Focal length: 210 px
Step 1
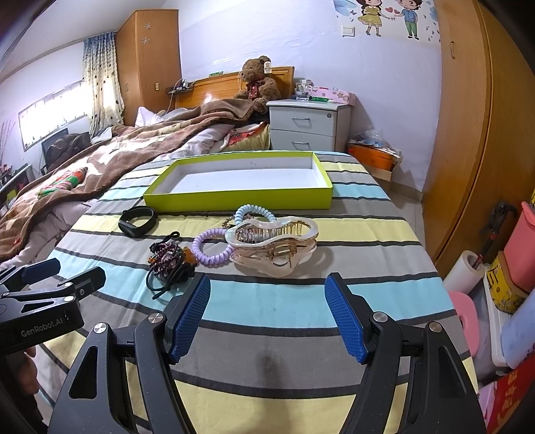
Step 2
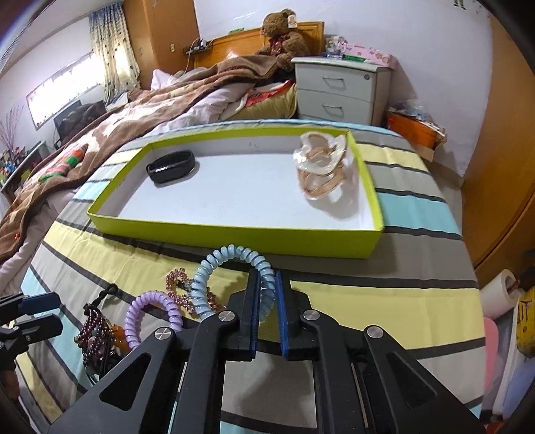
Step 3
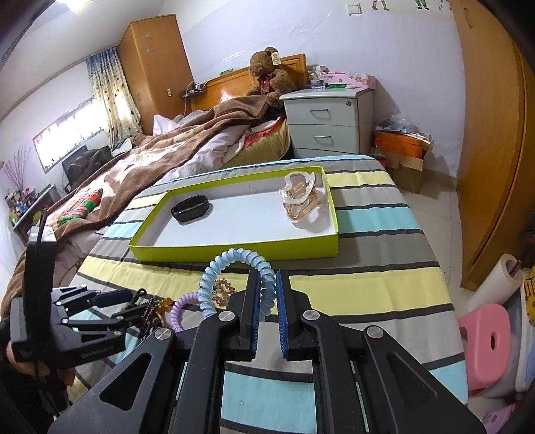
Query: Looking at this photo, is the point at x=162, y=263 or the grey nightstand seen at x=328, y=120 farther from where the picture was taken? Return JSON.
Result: {"value": "grey nightstand seen at x=328, y=120"}
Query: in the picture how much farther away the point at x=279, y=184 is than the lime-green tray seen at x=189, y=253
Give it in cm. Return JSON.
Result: {"value_cm": 9.5}
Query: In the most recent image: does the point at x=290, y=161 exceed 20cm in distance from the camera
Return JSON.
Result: {"value": true}
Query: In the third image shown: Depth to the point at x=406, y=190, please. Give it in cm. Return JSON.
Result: {"value_cm": 100.9}
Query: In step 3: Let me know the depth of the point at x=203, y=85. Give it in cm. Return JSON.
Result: {"value_cm": 168.9}
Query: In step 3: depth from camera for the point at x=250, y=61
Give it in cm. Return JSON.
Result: {"value_cm": 101.3}
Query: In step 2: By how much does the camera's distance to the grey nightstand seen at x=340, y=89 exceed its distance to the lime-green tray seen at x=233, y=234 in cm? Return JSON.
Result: {"value_cm": 58.1}
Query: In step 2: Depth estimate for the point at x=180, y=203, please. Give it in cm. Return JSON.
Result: {"value_cm": 19.8}
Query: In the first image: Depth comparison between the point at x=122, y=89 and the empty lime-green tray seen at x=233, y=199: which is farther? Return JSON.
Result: {"value": "point at x=122, y=89"}
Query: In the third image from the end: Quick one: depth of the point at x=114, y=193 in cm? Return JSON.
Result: {"value_cm": 36.5}
